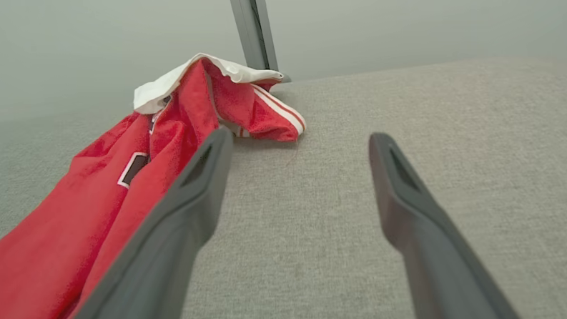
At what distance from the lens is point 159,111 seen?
0.30 m

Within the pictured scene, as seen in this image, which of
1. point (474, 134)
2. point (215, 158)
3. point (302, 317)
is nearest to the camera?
point (215, 158)

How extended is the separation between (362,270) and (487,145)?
155mm

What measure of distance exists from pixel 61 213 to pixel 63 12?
1.916ft

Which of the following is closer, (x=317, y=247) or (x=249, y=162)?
(x=317, y=247)

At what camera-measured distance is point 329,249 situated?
229 millimetres

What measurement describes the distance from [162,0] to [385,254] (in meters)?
0.64

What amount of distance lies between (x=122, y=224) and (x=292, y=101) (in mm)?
218

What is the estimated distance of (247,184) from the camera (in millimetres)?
287

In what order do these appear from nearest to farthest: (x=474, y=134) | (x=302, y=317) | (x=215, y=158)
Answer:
(x=215, y=158) < (x=302, y=317) < (x=474, y=134)

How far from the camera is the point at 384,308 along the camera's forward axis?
19.6cm

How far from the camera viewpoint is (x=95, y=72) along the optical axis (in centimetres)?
76.6

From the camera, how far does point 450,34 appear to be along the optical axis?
63.7cm

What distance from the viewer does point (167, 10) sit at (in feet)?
2.17

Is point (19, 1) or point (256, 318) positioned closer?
point (256, 318)

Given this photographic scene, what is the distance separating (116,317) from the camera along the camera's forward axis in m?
0.06

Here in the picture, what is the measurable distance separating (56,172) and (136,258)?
0.34 meters

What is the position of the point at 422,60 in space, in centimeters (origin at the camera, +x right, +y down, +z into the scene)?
(28.1, -19.9, 67.5)

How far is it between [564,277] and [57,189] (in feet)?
1.24

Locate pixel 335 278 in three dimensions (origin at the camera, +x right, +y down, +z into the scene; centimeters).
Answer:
(3.1, 7.0, 21.4)

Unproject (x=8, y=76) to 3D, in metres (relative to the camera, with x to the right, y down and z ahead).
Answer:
(-0.621, -0.188, 0.793)

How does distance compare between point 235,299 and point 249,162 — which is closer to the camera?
point 235,299

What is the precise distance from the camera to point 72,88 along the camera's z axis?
2.619ft
